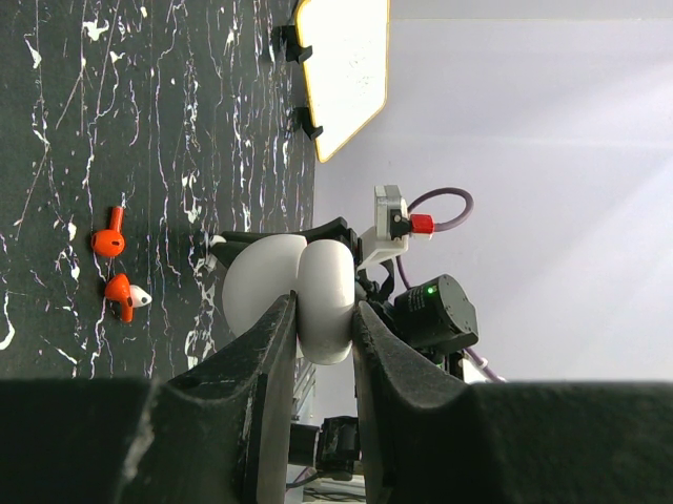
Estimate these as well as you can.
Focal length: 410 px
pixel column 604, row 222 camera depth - 80 cm
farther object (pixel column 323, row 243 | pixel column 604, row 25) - pixel column 604, row 25
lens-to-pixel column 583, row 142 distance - 80 cm
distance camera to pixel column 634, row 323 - 80 cm
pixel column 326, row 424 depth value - 65 cm
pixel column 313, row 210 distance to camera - 86 cm
